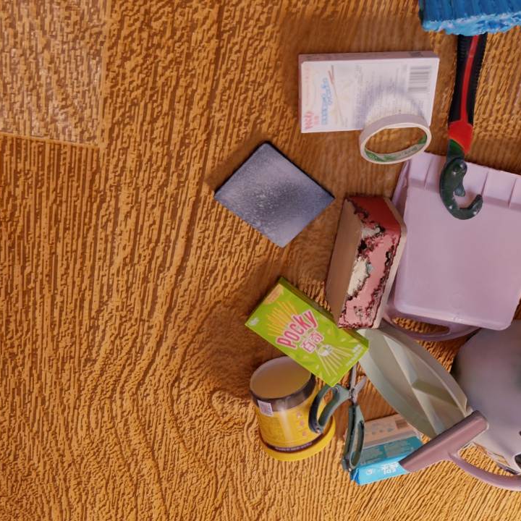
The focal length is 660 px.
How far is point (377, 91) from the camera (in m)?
0.739
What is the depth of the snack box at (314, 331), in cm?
92.1
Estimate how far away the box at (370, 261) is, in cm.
86.0
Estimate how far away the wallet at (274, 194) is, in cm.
81.5
